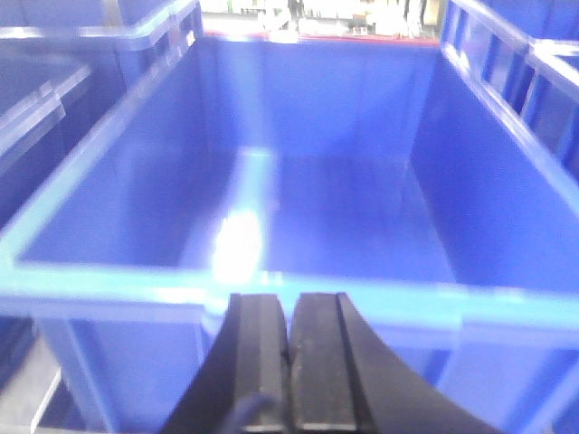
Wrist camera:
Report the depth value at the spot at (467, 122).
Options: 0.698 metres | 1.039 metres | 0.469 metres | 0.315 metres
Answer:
0.469 metres
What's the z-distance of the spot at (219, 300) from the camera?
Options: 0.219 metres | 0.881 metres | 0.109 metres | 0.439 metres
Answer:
0.219 metres
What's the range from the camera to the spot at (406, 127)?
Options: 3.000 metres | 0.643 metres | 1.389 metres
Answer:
0.643 metres
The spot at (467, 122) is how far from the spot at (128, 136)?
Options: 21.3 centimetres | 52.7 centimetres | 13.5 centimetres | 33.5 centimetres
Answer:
33.5 centimetres
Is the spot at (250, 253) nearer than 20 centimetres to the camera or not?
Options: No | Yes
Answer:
No
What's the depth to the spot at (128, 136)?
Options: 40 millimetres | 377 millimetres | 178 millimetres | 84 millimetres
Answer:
377 millimetres
